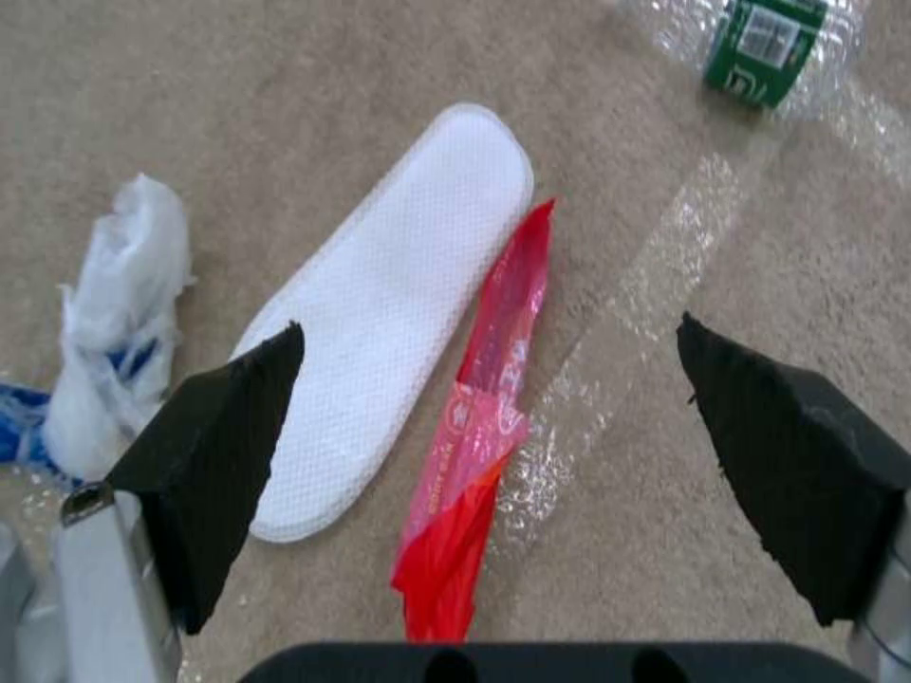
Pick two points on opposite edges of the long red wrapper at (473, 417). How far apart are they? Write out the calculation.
Actual span ≈ 4.9 cm
Edges: (444, 409), (526, 433)
Span in pixels = √((526 − 444)² + (433 − 409)²) = 85 px
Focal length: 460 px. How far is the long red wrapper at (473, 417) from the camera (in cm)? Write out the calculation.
Depth = focal length × actual span ÷ span in pixels = 460 × 4.9 ÷ 85 = 26.5 cm
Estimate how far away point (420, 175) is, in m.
0.328
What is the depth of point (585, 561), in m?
0.286
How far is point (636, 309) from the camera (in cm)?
32.2
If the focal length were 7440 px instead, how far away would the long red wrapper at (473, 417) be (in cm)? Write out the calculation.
Depth = focal length × actual span ÷ span in pixels = 7440 × 4.9 ÷ 85 = 428.9 cm
